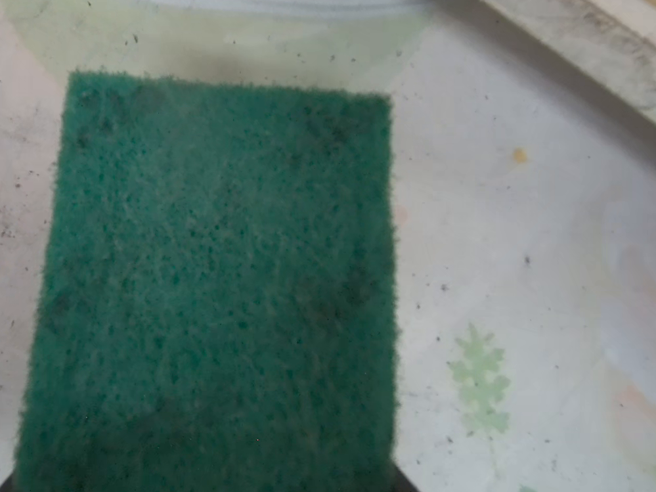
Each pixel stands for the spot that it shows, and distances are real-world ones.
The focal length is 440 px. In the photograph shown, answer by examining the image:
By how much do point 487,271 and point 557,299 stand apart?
28 mm

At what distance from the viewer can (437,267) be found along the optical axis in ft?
0.599

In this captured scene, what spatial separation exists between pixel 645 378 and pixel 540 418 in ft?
0.144

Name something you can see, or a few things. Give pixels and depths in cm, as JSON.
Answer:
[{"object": "dark green sponge", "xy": [209, 321], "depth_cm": 7.4}]

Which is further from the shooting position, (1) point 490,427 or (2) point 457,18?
(2) point 457,18

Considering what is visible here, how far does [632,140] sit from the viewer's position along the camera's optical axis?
0.219 m

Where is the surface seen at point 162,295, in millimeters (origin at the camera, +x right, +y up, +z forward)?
(-29, -8, 72)

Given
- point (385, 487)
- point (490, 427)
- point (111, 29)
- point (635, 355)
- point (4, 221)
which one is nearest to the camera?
point (385, 487)

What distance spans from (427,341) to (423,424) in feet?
0.087

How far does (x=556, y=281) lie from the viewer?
0.647 ft

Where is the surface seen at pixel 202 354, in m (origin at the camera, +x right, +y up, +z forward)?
(-0.021, -0.017, 0.073)

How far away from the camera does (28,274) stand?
0.133m

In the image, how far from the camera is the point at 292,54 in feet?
0.583

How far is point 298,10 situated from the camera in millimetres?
181

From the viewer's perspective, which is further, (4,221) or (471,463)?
(471,463)

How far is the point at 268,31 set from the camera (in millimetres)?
176

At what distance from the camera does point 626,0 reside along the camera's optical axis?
135mm

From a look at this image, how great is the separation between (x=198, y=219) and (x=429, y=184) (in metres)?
0.127
